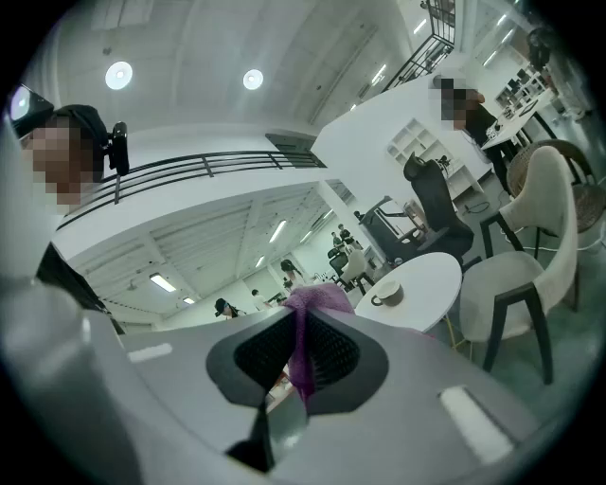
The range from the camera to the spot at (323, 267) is 5449 mm.
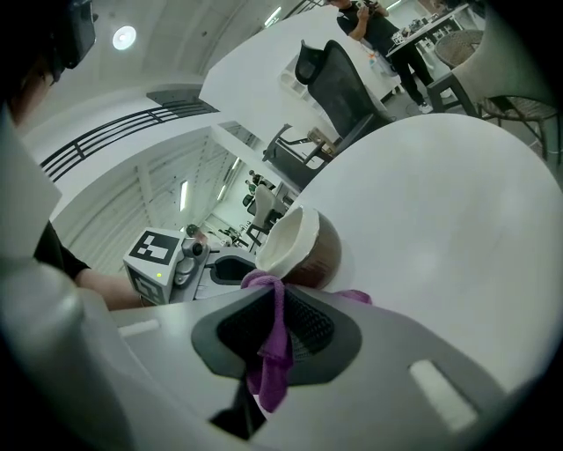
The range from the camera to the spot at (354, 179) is 210 mm.
